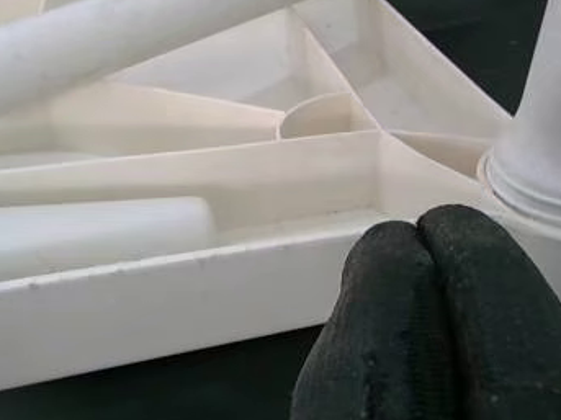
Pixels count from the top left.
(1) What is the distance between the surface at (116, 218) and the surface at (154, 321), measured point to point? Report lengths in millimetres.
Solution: 33 mm.
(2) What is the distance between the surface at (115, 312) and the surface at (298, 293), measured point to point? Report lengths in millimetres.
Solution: 53 mm.
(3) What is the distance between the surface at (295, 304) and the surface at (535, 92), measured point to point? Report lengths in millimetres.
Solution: 98 mm.
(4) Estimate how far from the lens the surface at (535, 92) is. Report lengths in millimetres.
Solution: 194 mm.
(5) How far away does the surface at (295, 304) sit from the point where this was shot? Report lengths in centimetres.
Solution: 20.3 cm.
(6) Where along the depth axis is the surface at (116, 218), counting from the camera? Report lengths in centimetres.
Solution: 20.8 cm.
